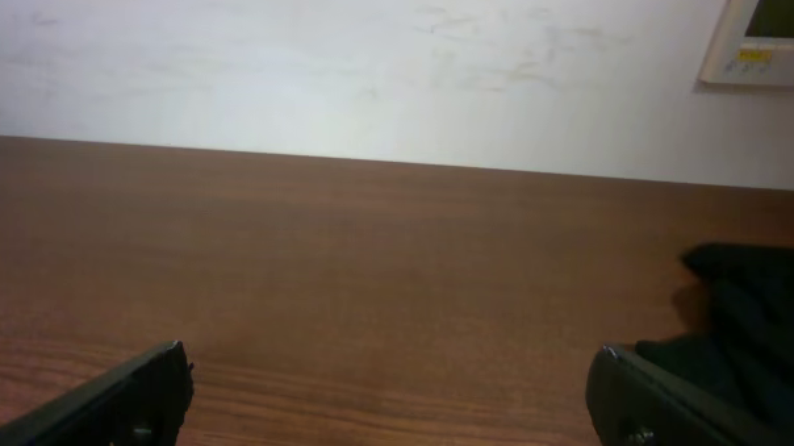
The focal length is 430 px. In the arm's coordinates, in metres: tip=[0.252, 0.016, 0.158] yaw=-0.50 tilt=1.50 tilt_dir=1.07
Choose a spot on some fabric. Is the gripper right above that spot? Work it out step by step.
Fabric: pixel (748, 361)
Spot straight below the gripper: below the image
Error right in the image ≈ 0.257 m
Error up in the image ≈ 0.145 m
Image right, in the arm's axes = (cos(yaw), sin(yaw)) = (cos(-0.50), sin(-0.50)) = (0.878, -0.479)
Image up, in the arm's axes = (-sin(yaw), cos(yaw)) = (0.479, 0.878)
Move = error right × image right + error up × image up = 0.257 × (0.878, -0.479) + 0.145 × (0.479, 0.878) = (0.295, 0.004) m
New position = tip + move = (0.252, 0.016) + (0.295, 0.004) = (0.547, 0.020) m
Distance to move = √(0.295² + 0.004²) = 0.295 m
Lined up (within 0.02 m)? 0.295 ≥ 0.02, so no
